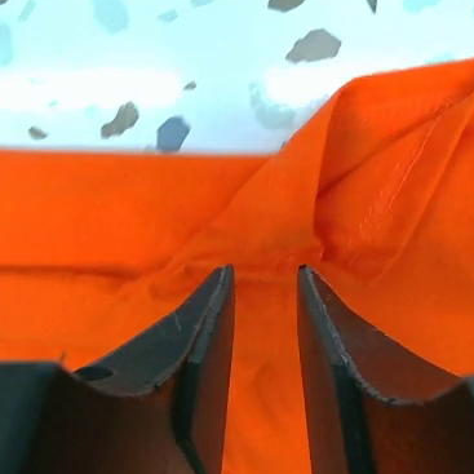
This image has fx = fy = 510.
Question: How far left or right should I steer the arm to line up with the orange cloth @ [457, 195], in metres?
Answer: Right 0.072 metres.

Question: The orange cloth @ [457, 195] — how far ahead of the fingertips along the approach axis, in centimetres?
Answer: Around 4.7 centimetres.

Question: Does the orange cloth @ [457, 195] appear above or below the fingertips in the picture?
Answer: Above.

